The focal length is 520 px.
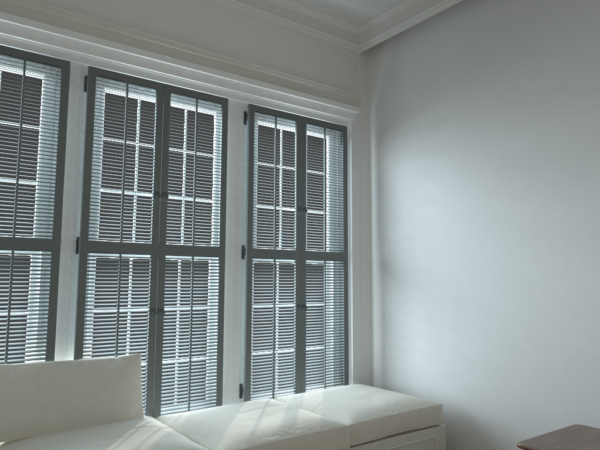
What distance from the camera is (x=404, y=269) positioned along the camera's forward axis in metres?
3.72

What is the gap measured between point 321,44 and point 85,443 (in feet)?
9.96

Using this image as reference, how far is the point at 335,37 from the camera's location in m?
3.94

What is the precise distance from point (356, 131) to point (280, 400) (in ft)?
6.77

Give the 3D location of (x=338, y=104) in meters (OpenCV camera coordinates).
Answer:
(0.29, -0.91, 3.91)

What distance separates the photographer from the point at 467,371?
10.6 feet

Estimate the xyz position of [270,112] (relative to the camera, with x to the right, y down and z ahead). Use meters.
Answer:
(-0.20, -0.77, 3.55)

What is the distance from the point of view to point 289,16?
3.71 meters

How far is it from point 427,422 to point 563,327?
97cm

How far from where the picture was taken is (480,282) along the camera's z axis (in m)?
3.20

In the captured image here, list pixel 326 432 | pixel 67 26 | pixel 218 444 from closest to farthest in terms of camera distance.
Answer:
pixel 218 444
pixel 326 432
pixel 67 26

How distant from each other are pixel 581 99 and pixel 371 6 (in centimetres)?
166

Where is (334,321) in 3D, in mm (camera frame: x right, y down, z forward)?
(251, 695, 3746)

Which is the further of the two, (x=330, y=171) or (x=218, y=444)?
(x=330, y=171)

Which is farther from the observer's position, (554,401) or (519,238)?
(519,238)

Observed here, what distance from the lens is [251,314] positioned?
3326mm

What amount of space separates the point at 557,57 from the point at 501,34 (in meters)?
0.42

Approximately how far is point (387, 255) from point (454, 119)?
3.54ft

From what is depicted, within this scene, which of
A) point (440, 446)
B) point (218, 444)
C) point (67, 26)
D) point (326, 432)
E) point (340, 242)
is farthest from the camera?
point (340, 242)

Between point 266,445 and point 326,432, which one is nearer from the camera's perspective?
point 266,445

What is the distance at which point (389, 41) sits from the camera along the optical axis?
3989 mm

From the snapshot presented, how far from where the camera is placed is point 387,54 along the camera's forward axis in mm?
4004

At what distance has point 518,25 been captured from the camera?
10.2 ft
